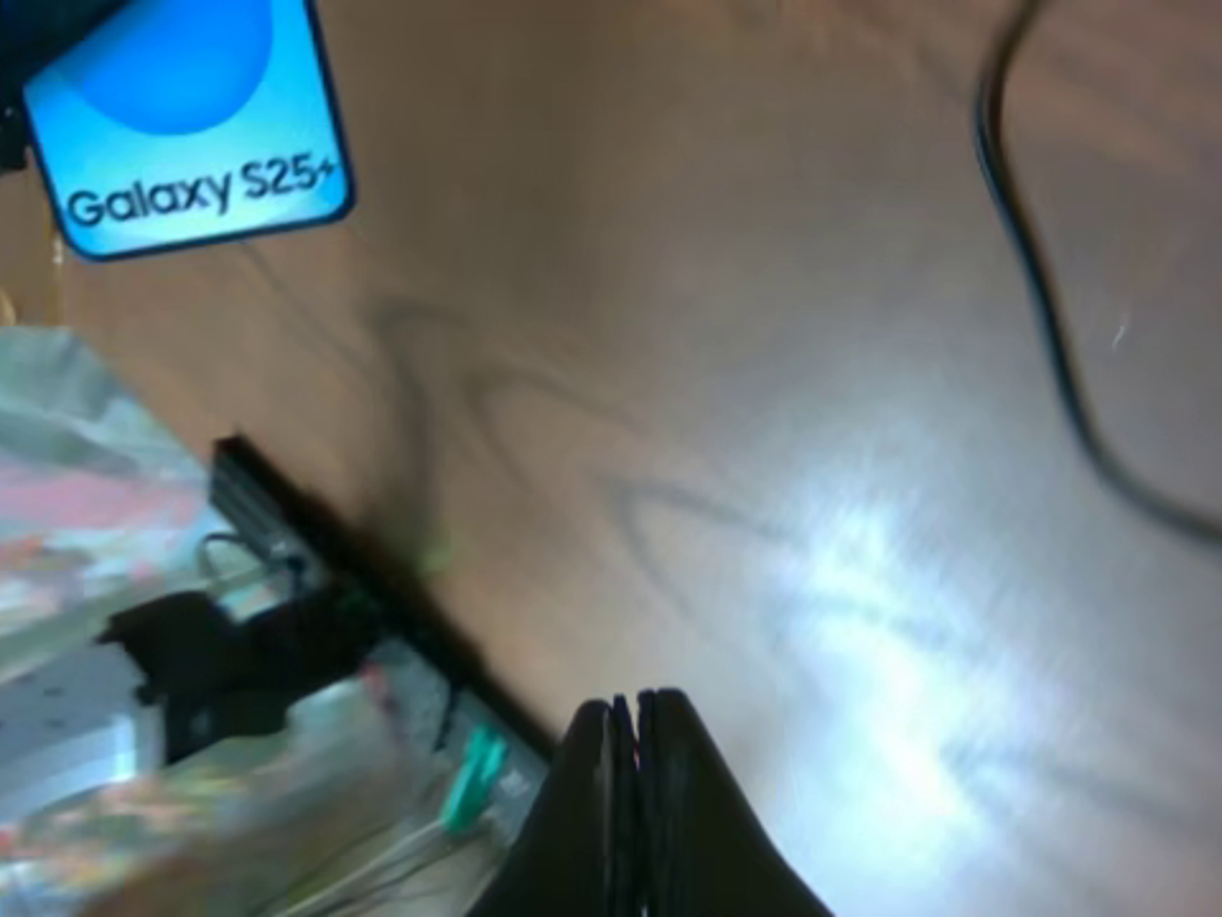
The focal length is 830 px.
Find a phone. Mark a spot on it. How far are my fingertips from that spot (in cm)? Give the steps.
Where the fingertips would meet: at (603, 757), depth ≈ 9.5 cm
Phone: at (187, 126), depth ≈ 19.9 cm
Ahead = object depth - fingertip depth = 19.9 - 9.5 = 10.4 cm
Right of the fingertips ≈ -10.1 cm
Down from the fingertips ≈ -11.4 cm
Distance = √(ahead² + right² + down²) = √(10.4² + (-10.1)² + (-11.4)²) = 18.4 cm
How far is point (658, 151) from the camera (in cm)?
36.5
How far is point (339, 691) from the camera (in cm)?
53.3
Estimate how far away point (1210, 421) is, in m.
0.26
